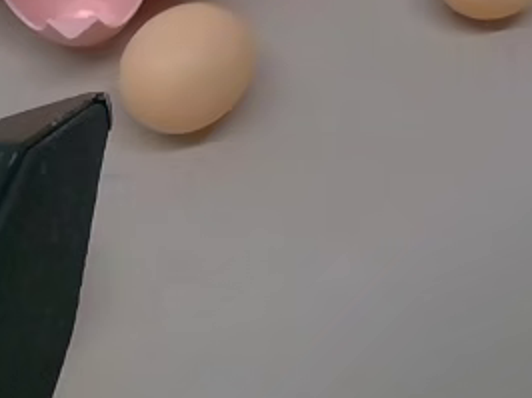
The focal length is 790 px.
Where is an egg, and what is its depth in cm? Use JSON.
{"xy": [187, 67], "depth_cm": 23.3}
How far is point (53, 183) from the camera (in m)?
0.081
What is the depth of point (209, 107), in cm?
23.9
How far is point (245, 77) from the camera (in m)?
0.249
